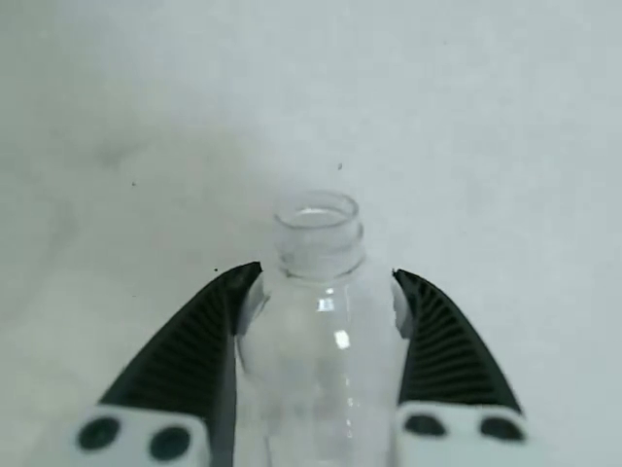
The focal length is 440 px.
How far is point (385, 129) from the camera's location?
143 millimetres

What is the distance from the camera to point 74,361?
0.166 meters

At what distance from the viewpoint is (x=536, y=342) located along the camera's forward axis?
0.537 ft

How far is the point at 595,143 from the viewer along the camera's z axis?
0.143 m

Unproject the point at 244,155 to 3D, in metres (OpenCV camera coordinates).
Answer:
(-0.025, -0.026, 0.145)

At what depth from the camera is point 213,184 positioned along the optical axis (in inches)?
5.80

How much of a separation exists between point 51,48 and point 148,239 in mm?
66

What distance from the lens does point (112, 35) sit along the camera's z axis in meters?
0.136

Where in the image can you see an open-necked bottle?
(321, 361)

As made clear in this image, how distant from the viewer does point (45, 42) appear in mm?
136

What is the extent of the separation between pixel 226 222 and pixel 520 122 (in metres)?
0.102

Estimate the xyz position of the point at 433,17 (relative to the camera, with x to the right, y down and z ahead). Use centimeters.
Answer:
(3.5, -6.6, 13.5)

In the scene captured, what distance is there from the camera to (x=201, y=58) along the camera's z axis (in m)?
0.139

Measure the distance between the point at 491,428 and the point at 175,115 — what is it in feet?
0.405

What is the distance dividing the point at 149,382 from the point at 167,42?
103 millimetres
